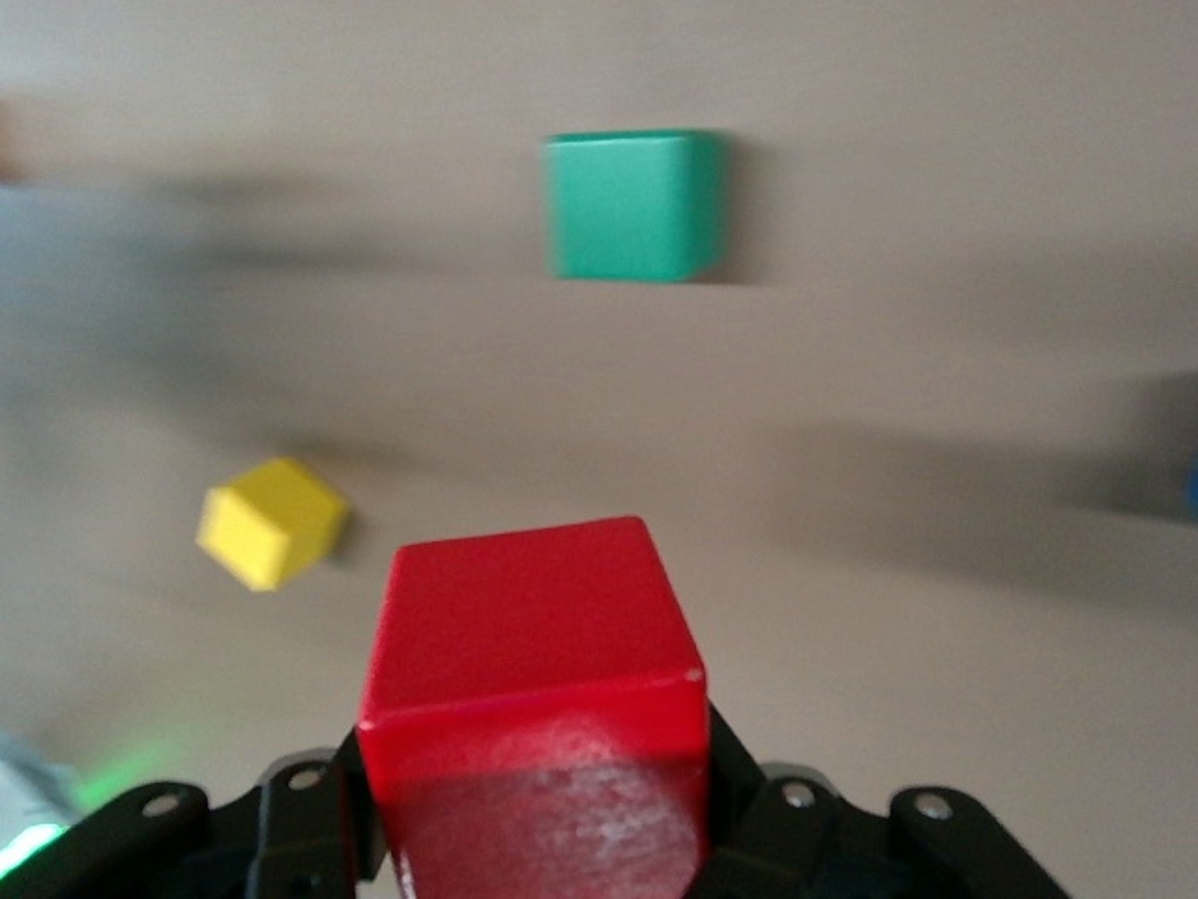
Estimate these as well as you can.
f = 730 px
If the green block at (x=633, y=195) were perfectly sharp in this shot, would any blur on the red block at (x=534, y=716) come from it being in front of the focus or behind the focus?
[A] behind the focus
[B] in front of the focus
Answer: B
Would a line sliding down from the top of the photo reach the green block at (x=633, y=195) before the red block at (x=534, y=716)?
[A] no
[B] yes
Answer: B
